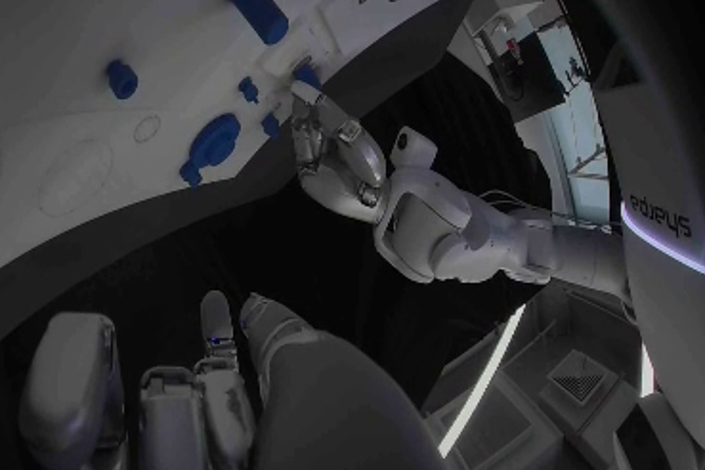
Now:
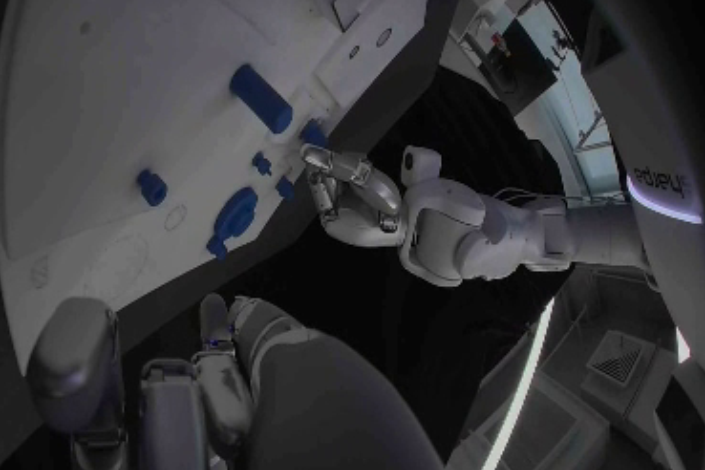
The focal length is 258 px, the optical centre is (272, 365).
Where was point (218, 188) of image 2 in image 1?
[198, 106]
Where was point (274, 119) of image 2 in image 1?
[267, 27]
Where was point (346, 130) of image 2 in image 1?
[343, 85]
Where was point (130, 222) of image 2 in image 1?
[96, 121]
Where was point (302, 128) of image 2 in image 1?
[297, 64]
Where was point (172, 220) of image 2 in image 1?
[143, 131]
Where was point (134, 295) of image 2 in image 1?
[96, 210]
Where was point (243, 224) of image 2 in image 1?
[221, 153]
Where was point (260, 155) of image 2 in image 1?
[248, 81]
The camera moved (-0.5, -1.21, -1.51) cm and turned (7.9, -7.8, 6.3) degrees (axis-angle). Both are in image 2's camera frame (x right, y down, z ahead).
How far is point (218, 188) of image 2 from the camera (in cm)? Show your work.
Match in image 1: (198, 106)
Lens distortion: too large to triangulate
Estimated depth ≈ 22.7 cm
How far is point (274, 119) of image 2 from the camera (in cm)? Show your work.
Match in image 1: (267, 27)
Lens distortion: too large to triangulate
Estimated depth ≈ 11.8 cm
